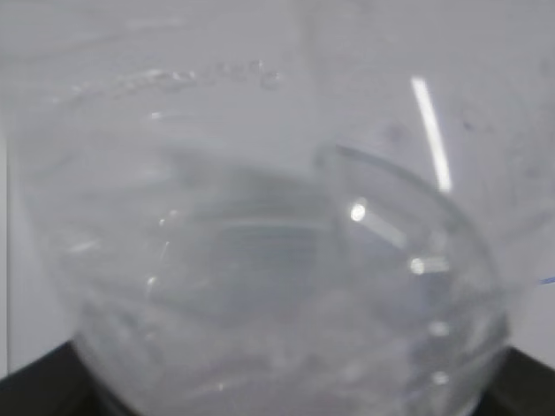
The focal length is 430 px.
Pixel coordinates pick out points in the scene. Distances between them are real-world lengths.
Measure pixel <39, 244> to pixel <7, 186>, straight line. roughly 80 millimeters
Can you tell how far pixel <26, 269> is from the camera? It's about 466 millimeters away.
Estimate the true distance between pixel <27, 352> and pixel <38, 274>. approx 78 millimeters
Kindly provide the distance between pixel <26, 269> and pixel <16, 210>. Approximately 68 millimeters.
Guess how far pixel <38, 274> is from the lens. 464 millimeters or so.
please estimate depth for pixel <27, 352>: I'd say 445 millimeters.
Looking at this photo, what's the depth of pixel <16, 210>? Somewhere near 483 millimeters.
